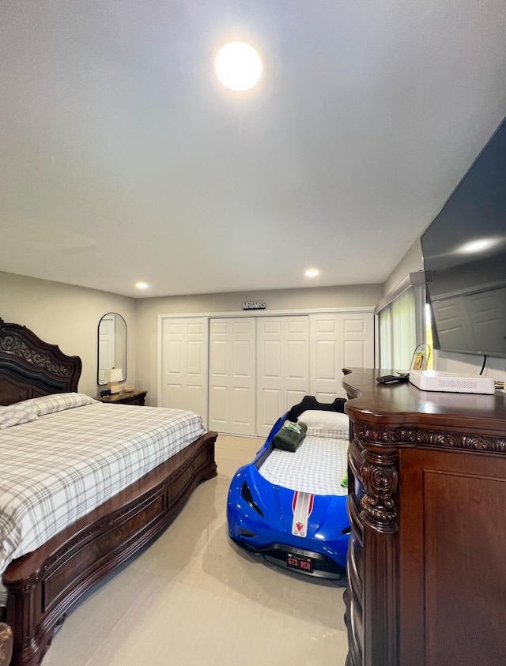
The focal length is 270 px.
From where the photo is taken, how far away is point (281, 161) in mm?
1302

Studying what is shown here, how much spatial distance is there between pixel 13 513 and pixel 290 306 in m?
3.83

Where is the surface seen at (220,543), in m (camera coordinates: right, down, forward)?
(-0.26, 1.65, 2.12)

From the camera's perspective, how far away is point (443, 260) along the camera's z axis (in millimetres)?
1339

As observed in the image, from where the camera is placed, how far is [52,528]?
1.54 metres

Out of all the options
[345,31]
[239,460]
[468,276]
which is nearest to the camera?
[345,31]

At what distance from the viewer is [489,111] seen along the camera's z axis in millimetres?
1004

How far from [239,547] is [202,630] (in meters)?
0.67

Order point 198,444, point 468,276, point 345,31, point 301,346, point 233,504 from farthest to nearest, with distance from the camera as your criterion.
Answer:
point 301,346, point 198,444, point 233,504, point 468,276, point 345,31

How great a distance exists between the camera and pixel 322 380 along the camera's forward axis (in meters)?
4.30

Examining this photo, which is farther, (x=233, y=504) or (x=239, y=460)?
(x=239, y=460)

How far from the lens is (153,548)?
209 cm

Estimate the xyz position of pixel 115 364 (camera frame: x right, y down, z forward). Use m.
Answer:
(-2.47, 0.57, 4.89)

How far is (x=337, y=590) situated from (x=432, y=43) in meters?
2.64

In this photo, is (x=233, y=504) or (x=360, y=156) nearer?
(x=360, y=156)

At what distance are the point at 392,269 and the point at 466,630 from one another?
3297 mm

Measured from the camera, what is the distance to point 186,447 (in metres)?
2.97

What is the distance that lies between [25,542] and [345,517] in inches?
71.3

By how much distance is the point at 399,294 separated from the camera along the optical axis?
8.29 ft

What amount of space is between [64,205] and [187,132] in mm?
1122

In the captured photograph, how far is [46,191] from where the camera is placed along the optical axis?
1.57m

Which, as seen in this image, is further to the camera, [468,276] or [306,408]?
[306,408]

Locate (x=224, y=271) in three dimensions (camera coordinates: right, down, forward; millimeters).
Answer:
(-345, -758, 3336)
